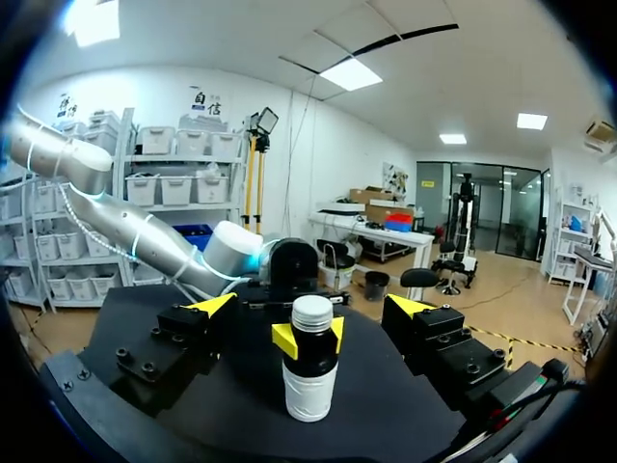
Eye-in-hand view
The nearer to the camera, of pixel column 437, row 262 and pixel column 191, row 288, is pixel column 191, row 288.
The camera sees pixel column 280, row 288 at a depth of 0.27 metres.
The direct distance between pixel column 226, row 359 and pixel column 437, row 262 works out to 2.90 metres.
From the viewpoint of this photo, pixel column 468, row 311 is 1.61 metres away.
